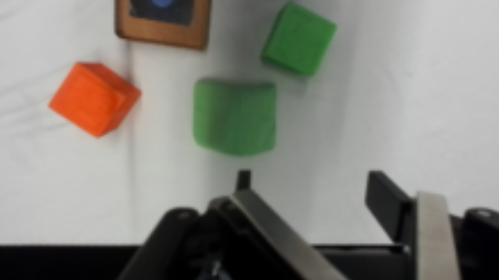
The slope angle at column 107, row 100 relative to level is 0 deg.
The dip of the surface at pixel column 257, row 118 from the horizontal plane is 35 deg.
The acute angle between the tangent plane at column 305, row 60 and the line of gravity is 89 deg.
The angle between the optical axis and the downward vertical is 15 deg.
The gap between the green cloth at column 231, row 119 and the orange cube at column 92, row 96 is 5.7 cm.
